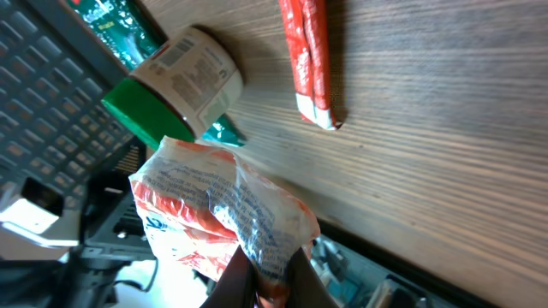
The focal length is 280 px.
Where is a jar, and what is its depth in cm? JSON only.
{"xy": [177, 92], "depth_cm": 17.9}
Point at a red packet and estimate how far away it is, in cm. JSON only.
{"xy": [303, 12], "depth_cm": 11.7}
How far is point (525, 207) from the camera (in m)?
0.139
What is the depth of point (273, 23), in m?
0.151
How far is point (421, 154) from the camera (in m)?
0.157
